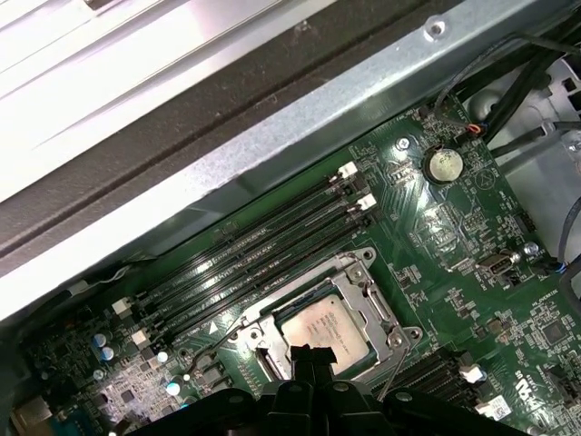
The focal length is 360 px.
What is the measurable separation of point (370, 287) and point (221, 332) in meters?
0.093

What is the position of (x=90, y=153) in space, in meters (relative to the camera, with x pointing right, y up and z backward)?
(-0.037, 0.013, -0.065)

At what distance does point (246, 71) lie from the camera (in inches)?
2.56

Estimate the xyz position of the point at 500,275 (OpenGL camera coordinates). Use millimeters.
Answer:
(127, -32, -215)

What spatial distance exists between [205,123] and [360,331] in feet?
0.576

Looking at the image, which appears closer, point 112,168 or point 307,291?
point 112,168

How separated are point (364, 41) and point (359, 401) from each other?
0.094 metres

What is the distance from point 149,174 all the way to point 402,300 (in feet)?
0.608

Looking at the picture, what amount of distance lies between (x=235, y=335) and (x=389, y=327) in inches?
3.62

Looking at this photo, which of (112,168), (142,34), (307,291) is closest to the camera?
(112,168)

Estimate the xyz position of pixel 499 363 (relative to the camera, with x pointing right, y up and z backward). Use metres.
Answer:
(0.128, -0.086, -0.217)

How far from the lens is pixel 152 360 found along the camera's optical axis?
0.215 m

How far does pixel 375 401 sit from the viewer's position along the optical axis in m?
0.104

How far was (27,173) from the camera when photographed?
0.229 meters

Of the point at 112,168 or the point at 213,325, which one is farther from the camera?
the point at 213,325

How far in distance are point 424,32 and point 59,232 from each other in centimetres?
7.8

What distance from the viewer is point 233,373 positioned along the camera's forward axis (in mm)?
216

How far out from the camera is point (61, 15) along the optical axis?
23.4cm

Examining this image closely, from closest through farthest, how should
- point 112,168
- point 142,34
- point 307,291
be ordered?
point 112,168, point 307,291, point 142,34

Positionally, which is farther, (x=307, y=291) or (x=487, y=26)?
(x=307, y=291)

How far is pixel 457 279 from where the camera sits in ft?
0.710

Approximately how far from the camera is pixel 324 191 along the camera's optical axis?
0.695 feet

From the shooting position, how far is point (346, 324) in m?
0.208
